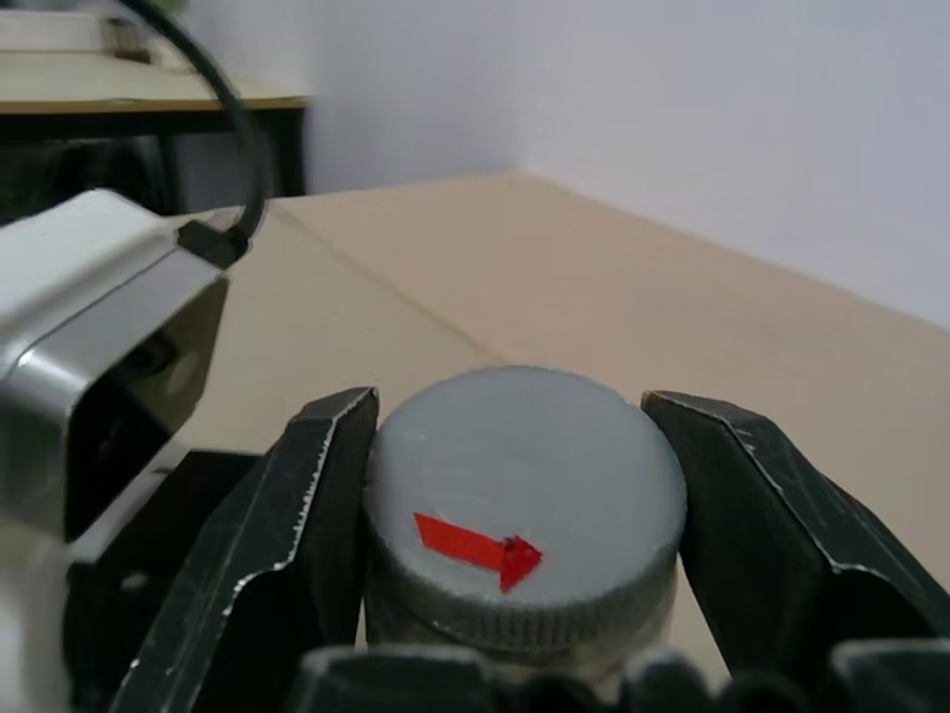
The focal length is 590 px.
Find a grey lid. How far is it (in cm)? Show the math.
Pixel: (536, 453)
Endpoints: (367, 508), (685, 508)
Size in pixels = 685 - 367 = 318 px
True size ~ 4.2 cm
Depth = focal length * true size / size in pixels = 590 * 4.2 / 318 = 7.8 cm
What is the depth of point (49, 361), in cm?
8.0
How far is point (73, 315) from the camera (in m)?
0.09
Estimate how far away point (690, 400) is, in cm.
9.0
